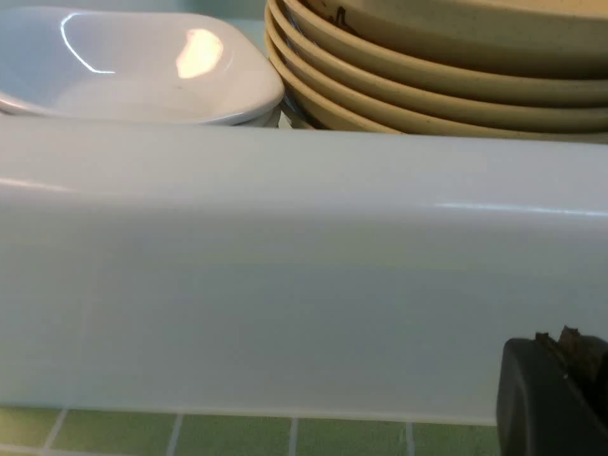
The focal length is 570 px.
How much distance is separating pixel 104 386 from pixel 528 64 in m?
0.206

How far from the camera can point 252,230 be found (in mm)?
151

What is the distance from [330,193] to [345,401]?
0.116 meters

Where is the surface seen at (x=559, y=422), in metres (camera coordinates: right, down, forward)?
(0.038, 0.029, 0.082)

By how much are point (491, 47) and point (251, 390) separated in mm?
160

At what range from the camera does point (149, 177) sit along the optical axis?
14.9 cm

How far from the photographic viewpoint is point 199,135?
161 mm

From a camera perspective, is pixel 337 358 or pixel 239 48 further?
pixel 239 48

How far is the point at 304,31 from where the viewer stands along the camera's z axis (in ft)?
0.826

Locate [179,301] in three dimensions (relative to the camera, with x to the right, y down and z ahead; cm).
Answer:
(-3.8, 2.3, 18.0)

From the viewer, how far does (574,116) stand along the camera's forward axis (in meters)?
0.222

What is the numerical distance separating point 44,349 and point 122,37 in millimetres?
171

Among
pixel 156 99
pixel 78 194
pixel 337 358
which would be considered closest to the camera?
pixel 78 194

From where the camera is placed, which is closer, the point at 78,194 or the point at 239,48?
the point at 78,194

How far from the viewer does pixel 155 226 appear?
0.151 meters

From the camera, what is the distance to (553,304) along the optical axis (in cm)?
17.0

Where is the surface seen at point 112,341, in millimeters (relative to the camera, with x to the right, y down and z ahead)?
(-66, 39, 202)

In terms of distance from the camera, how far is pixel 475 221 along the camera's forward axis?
14.3cm

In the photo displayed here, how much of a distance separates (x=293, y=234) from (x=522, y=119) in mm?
123

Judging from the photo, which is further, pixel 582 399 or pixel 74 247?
pixel 74 247

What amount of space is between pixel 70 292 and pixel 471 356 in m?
0.133

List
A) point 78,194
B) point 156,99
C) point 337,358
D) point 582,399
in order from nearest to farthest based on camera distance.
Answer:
point 582,399, point 78,194, point 337,358, point 156,99

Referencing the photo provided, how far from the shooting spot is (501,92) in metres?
0.220
